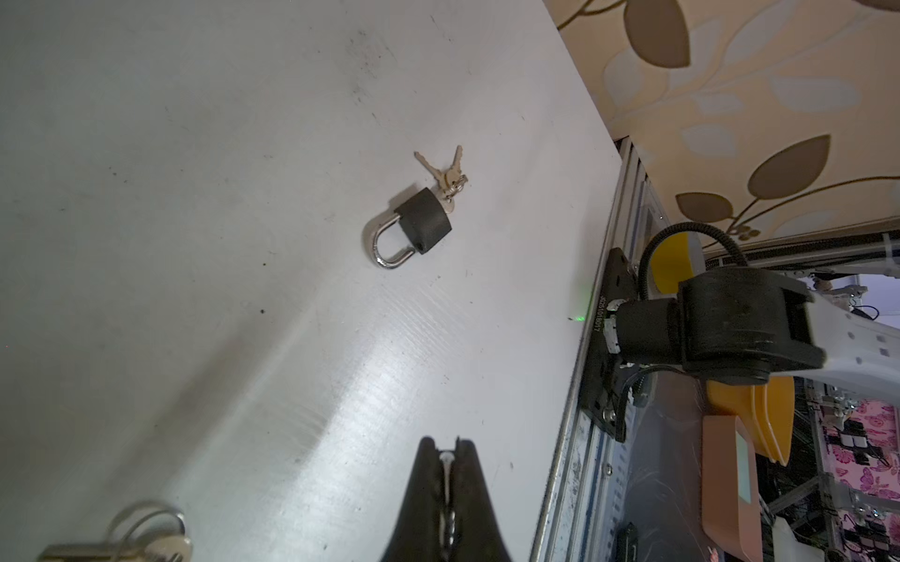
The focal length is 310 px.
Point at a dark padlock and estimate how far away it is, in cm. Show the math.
Location: (420, 213)
Edges: (394, 212), (423, 253)
Span in the image = √((423 − 394)² + (253 − 212)²) = 50 px
Real span ≈ 3.0 cm
Distance from the camera = focal length × real span ÷ span in the image = 310 × 3.0 ÷ 50 = 18.6 cm
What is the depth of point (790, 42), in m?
0.361
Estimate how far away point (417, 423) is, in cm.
18.8
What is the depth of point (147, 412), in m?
0.117
